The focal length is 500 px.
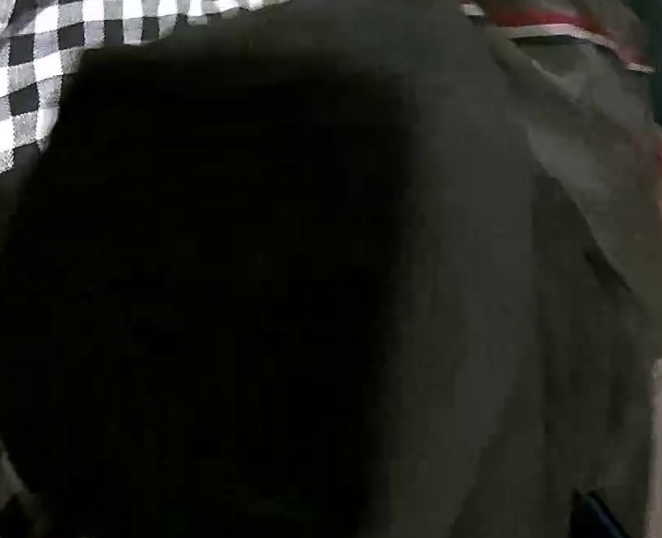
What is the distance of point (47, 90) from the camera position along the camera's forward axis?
10.5 centimetres

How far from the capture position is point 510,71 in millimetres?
317

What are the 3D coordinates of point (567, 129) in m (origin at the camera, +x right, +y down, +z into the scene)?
(0.168, -0.109, 0.324)

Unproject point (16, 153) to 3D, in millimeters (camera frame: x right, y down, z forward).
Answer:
(-74, -30, 98)

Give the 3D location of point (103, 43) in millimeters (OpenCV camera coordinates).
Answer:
(-63, -65, 118)

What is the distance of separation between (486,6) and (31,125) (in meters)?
0.316

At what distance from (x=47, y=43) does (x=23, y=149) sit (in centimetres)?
3.0

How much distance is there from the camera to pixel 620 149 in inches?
13.83

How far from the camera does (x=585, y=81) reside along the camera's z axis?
0.328 m

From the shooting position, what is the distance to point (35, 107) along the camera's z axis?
0.102 meters

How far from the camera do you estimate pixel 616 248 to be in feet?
1.142

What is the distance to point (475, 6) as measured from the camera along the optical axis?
1.025 feet

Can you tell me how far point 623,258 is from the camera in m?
0.358

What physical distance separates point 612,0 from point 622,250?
285mm

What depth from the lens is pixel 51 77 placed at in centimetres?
10.5
